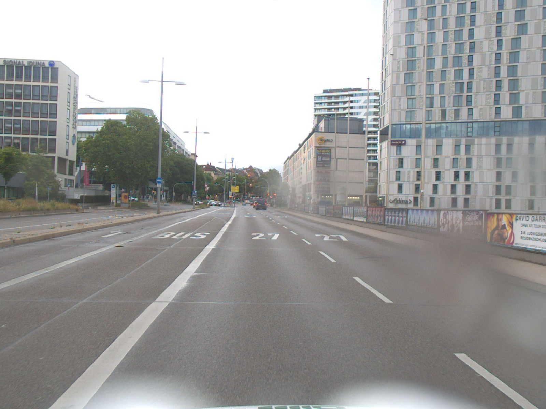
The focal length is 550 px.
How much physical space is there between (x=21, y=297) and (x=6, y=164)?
47.3 m

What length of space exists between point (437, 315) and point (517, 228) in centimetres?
819

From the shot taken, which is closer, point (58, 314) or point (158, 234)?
point (58, 314)

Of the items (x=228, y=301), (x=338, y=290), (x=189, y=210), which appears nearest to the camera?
(x=228, y=301)

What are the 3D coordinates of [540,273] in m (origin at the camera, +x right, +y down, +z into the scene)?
(5.45, 1.35, 11.23)

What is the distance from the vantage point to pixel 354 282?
1065 cm

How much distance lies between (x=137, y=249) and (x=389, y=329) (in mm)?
11812

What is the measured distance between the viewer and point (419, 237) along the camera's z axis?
74.5ft

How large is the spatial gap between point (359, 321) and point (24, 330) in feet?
13.5

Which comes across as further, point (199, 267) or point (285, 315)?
point (199, 267)

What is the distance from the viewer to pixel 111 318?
23.4ft

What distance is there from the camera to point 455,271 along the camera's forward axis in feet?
41.5

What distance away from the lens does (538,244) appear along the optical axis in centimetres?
1362

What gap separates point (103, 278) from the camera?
35.9 ft

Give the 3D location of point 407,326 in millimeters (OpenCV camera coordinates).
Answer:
(1688, 1455, 6923)

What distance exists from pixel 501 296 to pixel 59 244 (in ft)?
45.3

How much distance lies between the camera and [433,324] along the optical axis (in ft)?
22.9

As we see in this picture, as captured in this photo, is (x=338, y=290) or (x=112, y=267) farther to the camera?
(x=112, y=267)

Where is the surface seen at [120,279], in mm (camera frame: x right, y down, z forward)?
(-2934, 1381, 10636)

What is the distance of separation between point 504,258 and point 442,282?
4.00m

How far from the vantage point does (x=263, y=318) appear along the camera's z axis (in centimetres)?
716

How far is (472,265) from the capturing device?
1351 cm

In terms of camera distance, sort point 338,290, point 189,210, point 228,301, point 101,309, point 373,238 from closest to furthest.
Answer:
1. point 101,309
2. point 228,301
3. point 338,290
4. point 373,238
5. point 189,210
